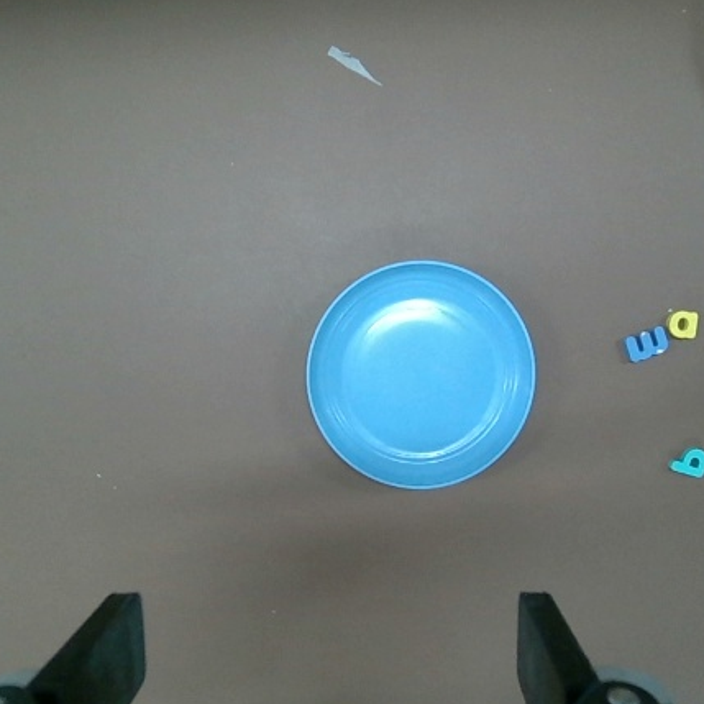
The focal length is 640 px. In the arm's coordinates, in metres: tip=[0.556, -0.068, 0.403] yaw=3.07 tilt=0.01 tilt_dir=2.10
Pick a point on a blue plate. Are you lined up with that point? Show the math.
Blue plate: at (420, 368)
Spot straight below the gripper: (358, 392)
Error right in the image ≈ 0.055 m
Error up in the image ≈ 0.019 m
Image right, in the arm's axes = (cos(yaw), sin(yaw)) = (cos(3.07), sin(3.07)) = (-0.997, 0.072)
Image up, in the arm's axes = (-sin(yaw), cos(yaw)) = (-0.072, -0.997)
Move = error right · image right + error up · image up = 0.055 · (-0.997, 0.072) + 0.019 · (-0.072, -0.997) = (-0.056, -0.015) m
Target = tip + move = (0.556, -0.068) + (-0.056, -0.015) = (0.500, -0.083) m
Distance to move = √((-0.056)² + (-0.015)²) = 0.058 m
Lined up (within 0.02 m)? 0.058 ≥ 0.02, so no
